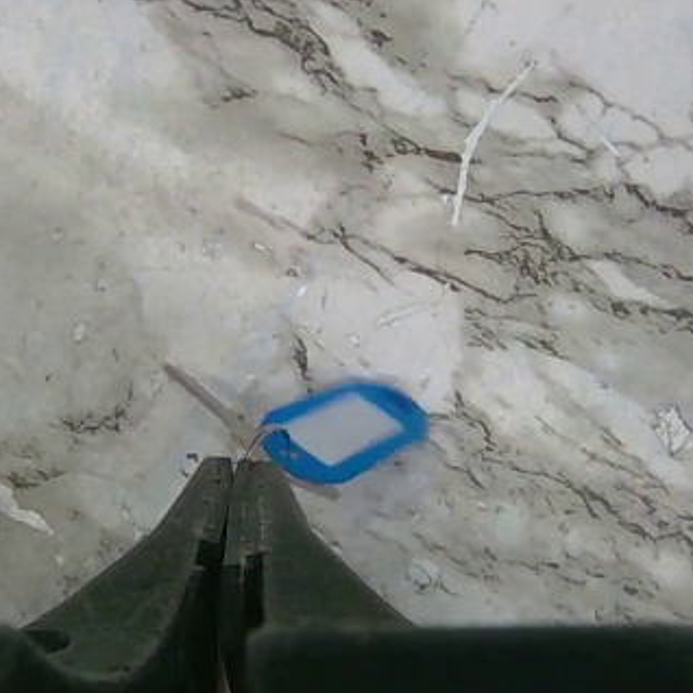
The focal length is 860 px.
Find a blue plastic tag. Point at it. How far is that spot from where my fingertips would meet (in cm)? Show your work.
Where the fingertips would meet: pixel (237, 475), depth ≈ 14.9 cm
Blue plastic tag: pixel (351, 426), depth ≈ 19.9 cm
Ahead = object depth − fingertip depth = 19.9 − 14.9 = 5.0 cm
Right of the fingertips ≈ 2.4 cm
Down from the fingertips ≈ -0.5 cm
Straight-line distance = √(ahead² + right² + down²) = √(5.0² + 2.4² + (-0.5)²) = 5.6 cm
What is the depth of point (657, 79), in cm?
20.3
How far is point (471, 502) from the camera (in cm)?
20.3
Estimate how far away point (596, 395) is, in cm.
20.3
